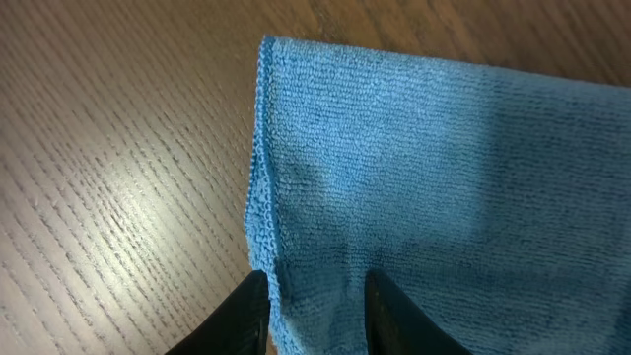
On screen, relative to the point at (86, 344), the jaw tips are higher.
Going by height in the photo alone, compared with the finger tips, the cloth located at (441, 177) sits higher.
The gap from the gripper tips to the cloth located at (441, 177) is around 6 centimetres.
